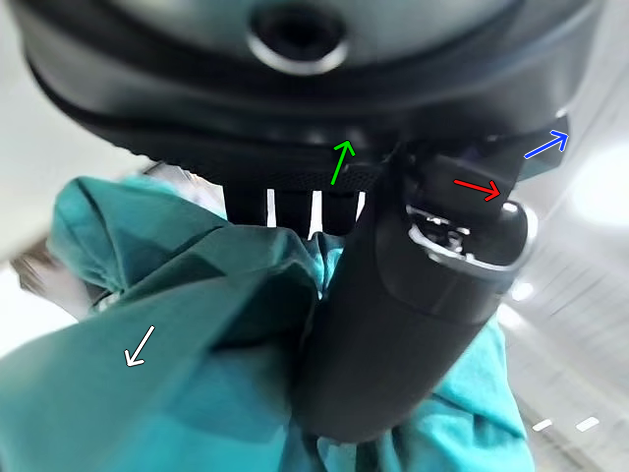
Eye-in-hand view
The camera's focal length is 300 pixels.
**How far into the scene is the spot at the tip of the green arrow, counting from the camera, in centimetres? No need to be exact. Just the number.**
6

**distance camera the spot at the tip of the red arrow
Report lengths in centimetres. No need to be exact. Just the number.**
6

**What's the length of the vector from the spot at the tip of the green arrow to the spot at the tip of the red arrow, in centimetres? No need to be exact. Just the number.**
3

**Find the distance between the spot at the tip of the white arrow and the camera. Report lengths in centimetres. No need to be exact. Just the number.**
7

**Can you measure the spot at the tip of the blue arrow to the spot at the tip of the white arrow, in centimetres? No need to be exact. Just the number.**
11

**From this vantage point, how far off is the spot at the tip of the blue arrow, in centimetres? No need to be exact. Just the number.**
7

